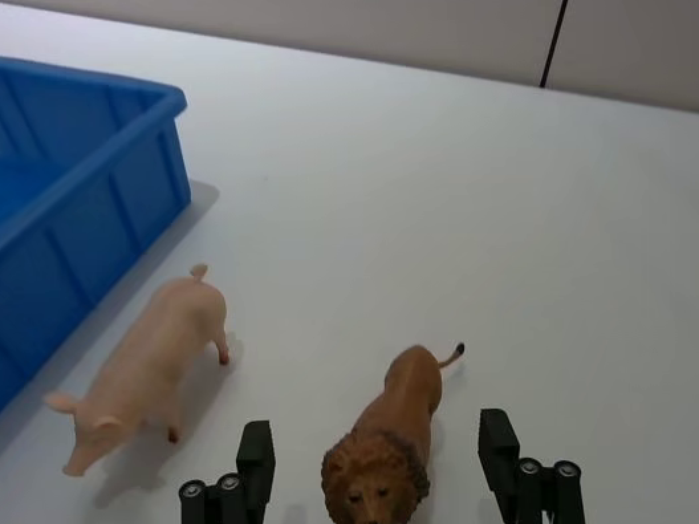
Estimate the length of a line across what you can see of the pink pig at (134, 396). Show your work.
Real span ~ 8.5 cm
Edges: (69, 459), (226, 309)
Span in the image = sqrt((226 - 69)**2 + (459 - 309)**2) = 217 px
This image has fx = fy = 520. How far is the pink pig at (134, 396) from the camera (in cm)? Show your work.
Distance from the camera = focal length * real span / span in the image = 520 * 8.5 / 217 = 20.4 cm
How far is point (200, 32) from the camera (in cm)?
56.7
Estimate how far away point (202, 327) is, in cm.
22.6
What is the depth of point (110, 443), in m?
0.190
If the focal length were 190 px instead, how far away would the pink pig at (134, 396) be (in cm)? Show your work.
Distance from the camera = focal length * real span / span in the image = 190 * 8.5 / 217 = 7.4 cm
